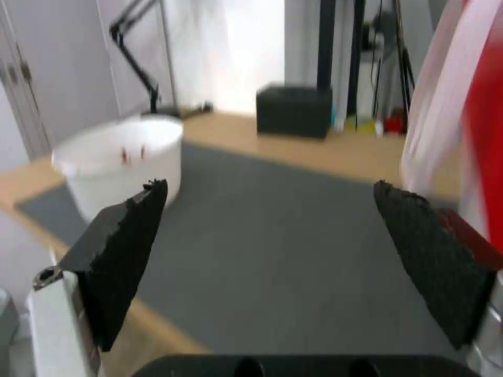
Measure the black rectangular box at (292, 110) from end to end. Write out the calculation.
Physical span: about 21.0 cm
Edge pixels: (257, 108), (330, 113)
Span in the image = sqrt((330 - 257)^2 + (113 - 108)^2) = 73 px
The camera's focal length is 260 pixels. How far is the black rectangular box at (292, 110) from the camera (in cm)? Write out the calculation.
Distance = focal length * physical span / span in the image = 260 * 21.0 / 73 = 74.8 cm
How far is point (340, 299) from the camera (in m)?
0.318
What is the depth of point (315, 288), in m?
0.335
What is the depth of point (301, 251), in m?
0.388
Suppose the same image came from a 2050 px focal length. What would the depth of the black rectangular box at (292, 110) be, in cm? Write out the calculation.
Distance = focal length * physical span / span in the image = 2050 * 21.0 / 73 = 589.7 cm
